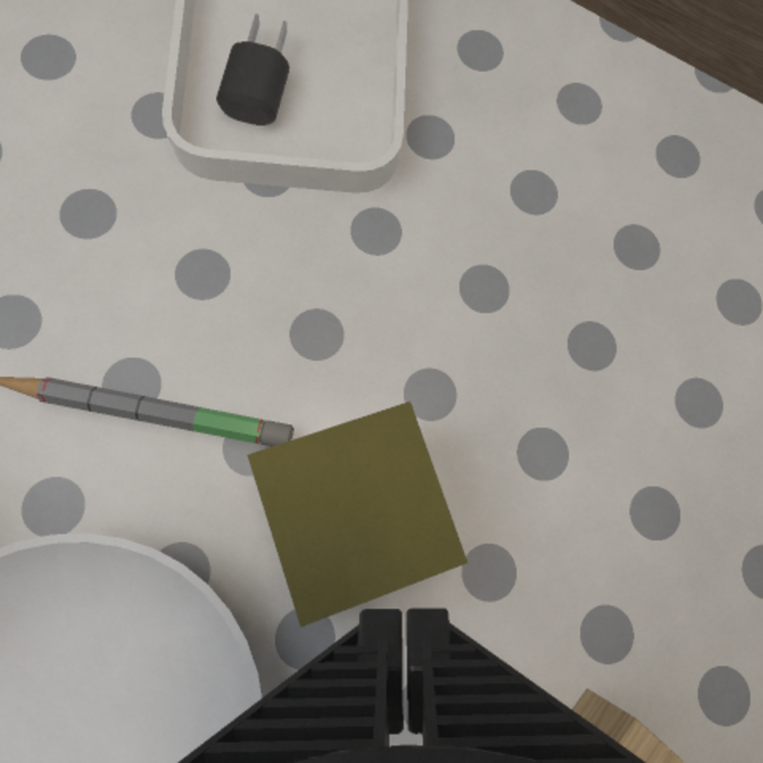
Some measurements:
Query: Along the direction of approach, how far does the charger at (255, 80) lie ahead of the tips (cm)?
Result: 21.7 centimetres
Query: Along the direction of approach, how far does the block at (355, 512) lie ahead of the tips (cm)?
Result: 9.4 centimetres
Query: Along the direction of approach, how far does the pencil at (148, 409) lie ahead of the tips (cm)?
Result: 14.9 centimetres
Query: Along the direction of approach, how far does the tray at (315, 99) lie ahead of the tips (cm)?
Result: 23.9 centimetres
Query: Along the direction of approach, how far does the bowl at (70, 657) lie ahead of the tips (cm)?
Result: 10.2 centimetres
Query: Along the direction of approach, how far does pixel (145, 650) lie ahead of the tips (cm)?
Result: 10.5 centimetres
